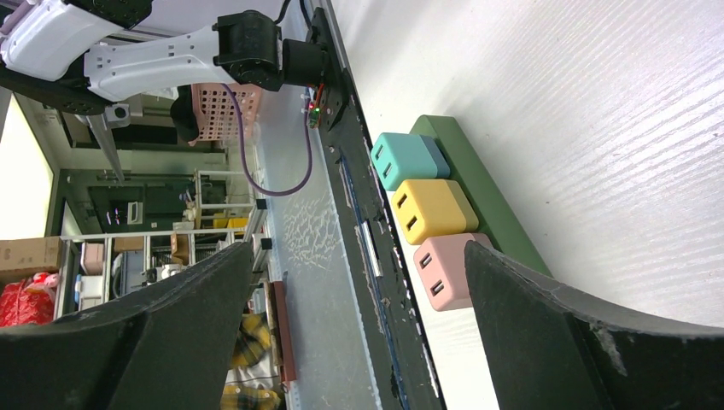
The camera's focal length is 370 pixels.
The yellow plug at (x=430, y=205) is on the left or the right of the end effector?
right

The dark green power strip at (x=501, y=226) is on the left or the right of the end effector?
right

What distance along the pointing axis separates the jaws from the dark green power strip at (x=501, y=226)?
about 6.1 cm

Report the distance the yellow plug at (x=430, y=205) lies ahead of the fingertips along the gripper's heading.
about 6.5 cm

